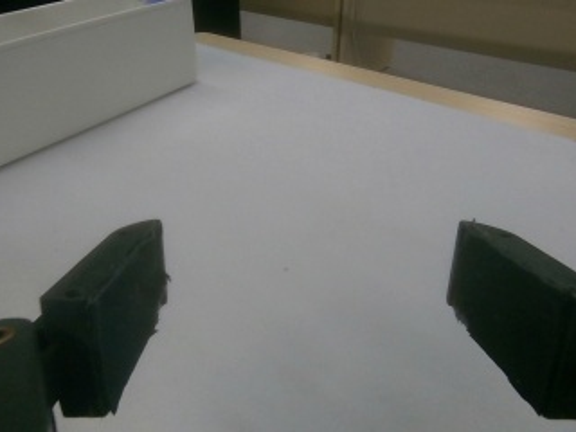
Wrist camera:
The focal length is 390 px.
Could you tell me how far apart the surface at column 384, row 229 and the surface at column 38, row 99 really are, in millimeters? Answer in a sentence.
The surface at column 384, row 229 and the surface at column 38, row 99 sit about 299mm from each other.
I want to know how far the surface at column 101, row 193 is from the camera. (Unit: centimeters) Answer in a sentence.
The depth of the surface at column 101, row 193 is 29.9cm.
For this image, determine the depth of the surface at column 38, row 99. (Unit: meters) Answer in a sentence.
From the lens, the surface at column 38, row 99 is about 0.319m away.
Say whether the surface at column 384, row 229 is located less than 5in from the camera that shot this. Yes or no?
No
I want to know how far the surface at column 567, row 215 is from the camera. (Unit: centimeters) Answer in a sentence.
The camera is separated from the surface at column 567, row 215 by 26.7cm.
